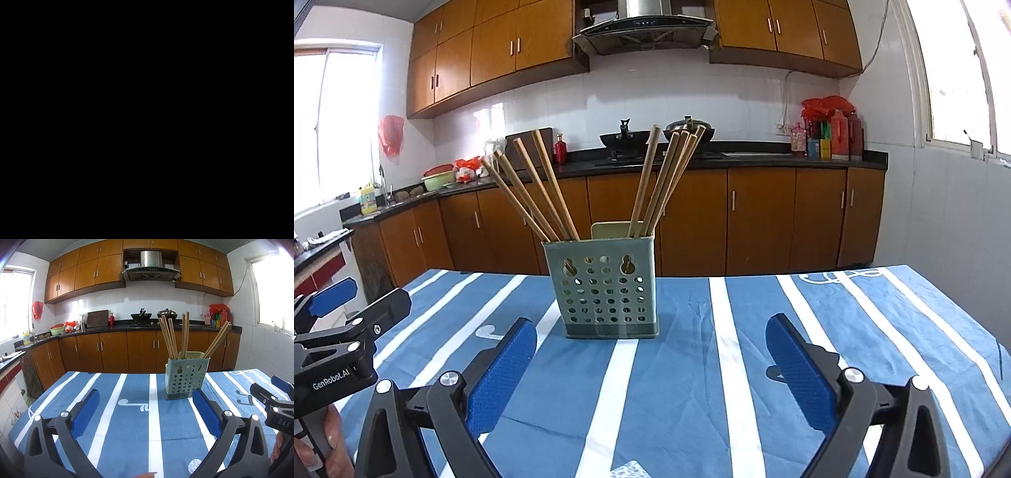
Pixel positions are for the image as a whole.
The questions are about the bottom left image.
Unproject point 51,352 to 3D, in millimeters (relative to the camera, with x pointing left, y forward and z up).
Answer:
(1367, 1207, 93)

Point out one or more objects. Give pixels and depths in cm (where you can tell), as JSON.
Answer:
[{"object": "sink", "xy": [36, 339]}, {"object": "blue striped tablecloth", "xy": [128, 422], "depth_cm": 25.7}, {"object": "pale green perforated utensil holder", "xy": [185, 378], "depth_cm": 32.4}]

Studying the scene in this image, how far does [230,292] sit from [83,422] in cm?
241.5

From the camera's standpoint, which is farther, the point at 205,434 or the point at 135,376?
the point at 135,376

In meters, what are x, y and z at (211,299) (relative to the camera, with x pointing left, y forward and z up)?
(-1.286, 1.746, 1.191)

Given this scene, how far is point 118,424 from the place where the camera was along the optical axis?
0.250m

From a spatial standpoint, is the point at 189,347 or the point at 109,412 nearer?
the point at 109,412

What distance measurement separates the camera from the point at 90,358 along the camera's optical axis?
4.857 feet

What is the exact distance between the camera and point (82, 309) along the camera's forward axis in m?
1.745

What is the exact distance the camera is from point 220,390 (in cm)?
36.0

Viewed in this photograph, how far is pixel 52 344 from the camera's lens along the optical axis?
3.997 ft

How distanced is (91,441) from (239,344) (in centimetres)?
223.7

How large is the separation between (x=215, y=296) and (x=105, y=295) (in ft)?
7.015

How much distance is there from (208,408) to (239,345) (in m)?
2.152

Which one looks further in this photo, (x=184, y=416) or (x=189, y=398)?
(x=189, y=398)

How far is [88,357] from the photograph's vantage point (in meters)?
1.472

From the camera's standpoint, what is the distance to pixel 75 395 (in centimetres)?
34.1

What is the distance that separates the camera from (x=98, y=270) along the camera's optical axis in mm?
1213
